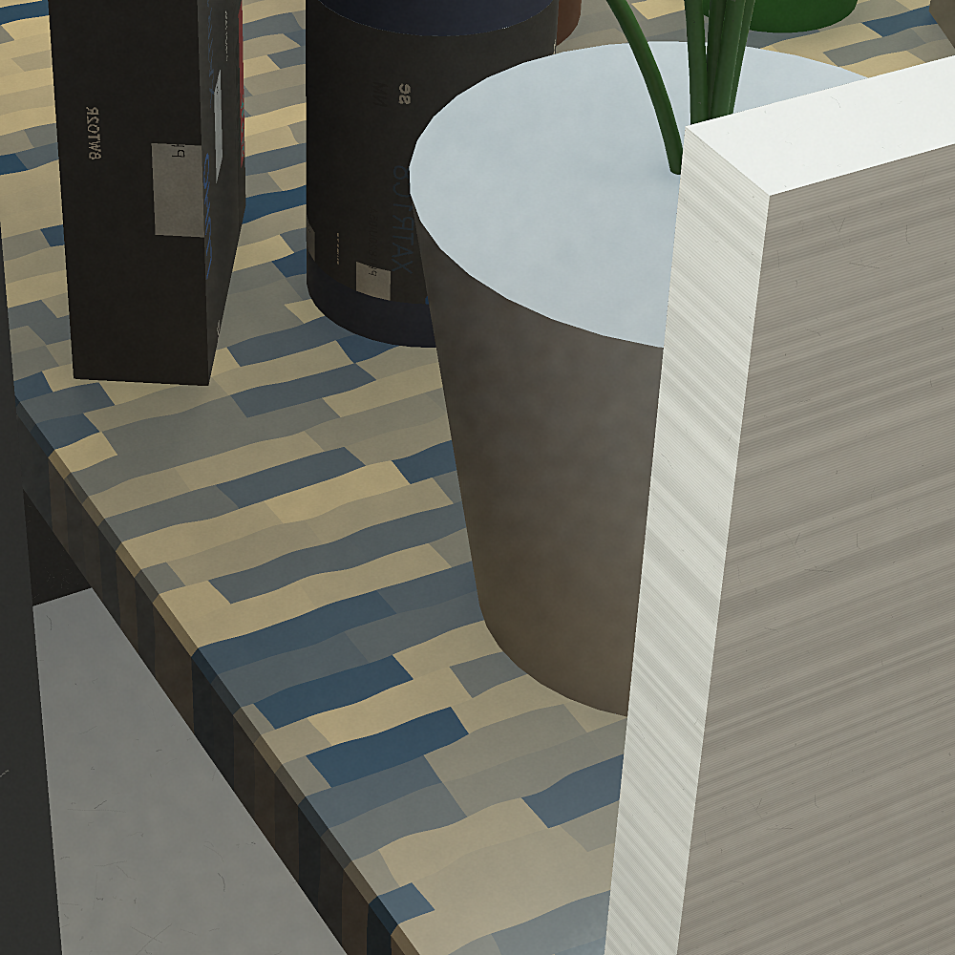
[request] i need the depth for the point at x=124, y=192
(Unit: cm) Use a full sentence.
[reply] From the lens, the point at x=124, y=192 is about 70 cm away.
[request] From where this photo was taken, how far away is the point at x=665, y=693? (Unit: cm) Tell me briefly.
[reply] The depth of the point at x=665, y=693 is 41 cm.
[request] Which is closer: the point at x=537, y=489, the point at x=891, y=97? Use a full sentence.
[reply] The nearer to the camera, of the point at x=537, y=489 and the point at x=891, y=97, is the point at x=891, y=97.
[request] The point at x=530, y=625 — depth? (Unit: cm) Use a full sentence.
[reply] The camera's distance to the point at x=530, y=625 comes out to 63 cm.
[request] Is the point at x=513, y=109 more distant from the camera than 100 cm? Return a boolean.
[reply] False
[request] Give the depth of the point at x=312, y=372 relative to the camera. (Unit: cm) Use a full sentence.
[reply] From the viewpoint of this photo, the point at x=312, y=372 is 74 cm away.
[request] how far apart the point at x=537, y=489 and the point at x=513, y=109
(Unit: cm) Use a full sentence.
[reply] Measured in 3D, the distance from the point at x=537, y=489 to the point at x=513, y=109 is 9 cm.
